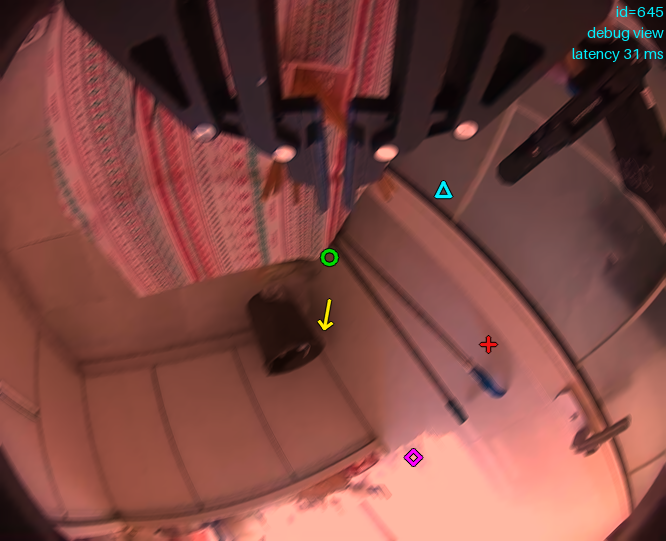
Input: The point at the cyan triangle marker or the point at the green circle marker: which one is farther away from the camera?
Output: point at the green circle marker
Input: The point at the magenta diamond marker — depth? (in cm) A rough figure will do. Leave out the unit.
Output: 76
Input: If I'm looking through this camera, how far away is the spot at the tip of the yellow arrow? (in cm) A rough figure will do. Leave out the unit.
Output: 113
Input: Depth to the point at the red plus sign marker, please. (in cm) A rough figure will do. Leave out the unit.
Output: 51
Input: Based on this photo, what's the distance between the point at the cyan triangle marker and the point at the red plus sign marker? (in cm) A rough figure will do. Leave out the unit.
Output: 37
